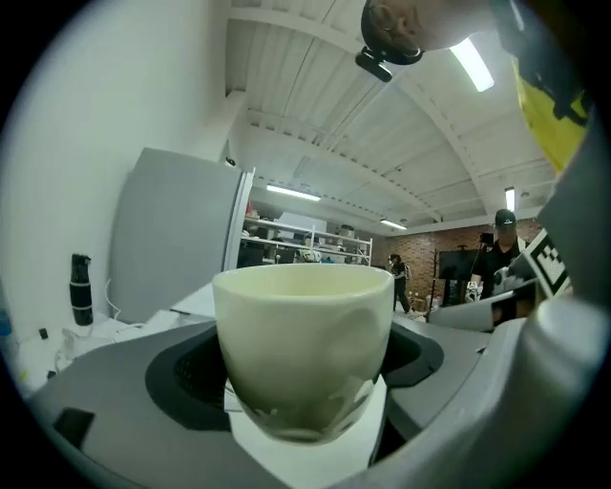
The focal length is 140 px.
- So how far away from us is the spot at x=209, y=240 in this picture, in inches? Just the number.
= 20.2
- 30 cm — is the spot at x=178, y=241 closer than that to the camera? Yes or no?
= no
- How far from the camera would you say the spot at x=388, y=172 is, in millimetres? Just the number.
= 2321
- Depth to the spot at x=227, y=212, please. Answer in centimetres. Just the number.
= 55.0
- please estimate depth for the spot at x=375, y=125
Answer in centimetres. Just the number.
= 143.8
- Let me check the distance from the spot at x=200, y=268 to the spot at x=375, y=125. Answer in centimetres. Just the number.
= 231.1
